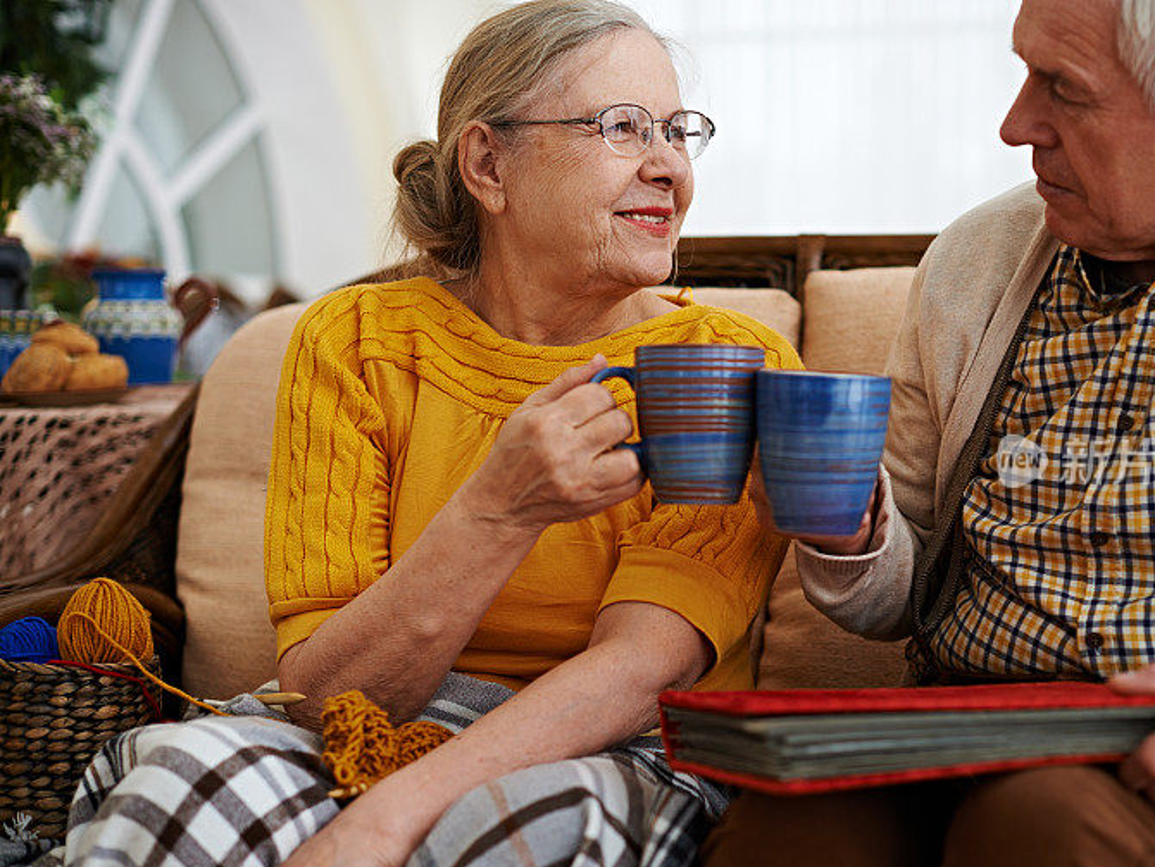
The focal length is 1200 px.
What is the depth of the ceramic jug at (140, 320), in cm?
220.3
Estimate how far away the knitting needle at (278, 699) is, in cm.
116.8
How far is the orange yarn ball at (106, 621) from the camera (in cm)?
141.4
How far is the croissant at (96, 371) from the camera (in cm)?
204.3
